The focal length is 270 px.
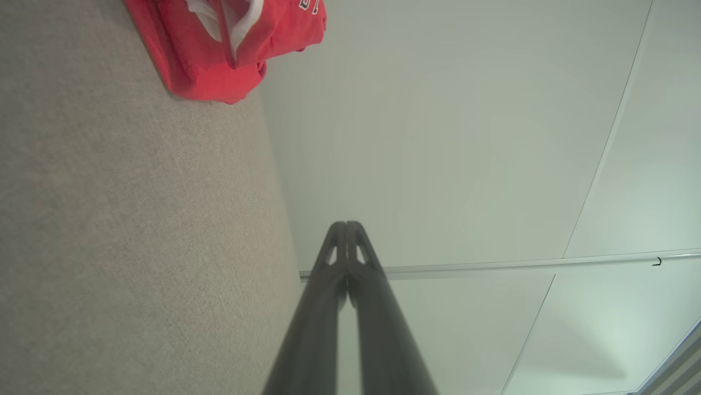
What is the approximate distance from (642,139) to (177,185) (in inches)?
32.21

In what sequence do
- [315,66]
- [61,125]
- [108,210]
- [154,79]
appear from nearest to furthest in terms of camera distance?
[61,125] < [108,210] < [154,79] < [315,66]

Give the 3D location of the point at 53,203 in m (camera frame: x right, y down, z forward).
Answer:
(-0.139, 0.007, 0.121)

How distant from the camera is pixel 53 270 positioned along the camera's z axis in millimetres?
120

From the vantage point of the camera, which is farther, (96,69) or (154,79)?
(154,79)

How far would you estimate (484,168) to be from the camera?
0.592m

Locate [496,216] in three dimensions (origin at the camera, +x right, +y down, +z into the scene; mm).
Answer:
(361, 65, 650)

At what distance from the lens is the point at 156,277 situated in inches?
7.02

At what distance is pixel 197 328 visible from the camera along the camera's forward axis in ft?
0.713

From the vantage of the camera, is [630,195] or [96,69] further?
[630,195]

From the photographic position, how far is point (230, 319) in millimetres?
265

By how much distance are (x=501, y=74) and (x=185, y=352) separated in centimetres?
61.3

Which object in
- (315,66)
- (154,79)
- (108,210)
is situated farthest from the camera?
(315,66)

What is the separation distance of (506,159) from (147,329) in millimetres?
642

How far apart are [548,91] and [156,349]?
2.224ft

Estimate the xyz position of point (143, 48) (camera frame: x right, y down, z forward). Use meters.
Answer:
(-0.133, -0.092, 0.170)

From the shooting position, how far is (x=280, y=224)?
46.5cm

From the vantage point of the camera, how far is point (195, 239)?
0.218 meters

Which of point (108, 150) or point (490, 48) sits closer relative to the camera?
point (108, 150)

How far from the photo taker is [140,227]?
0.167m

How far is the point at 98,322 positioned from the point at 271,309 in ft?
0.854

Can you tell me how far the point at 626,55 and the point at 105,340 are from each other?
2.615ft

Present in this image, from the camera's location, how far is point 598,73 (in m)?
0.481
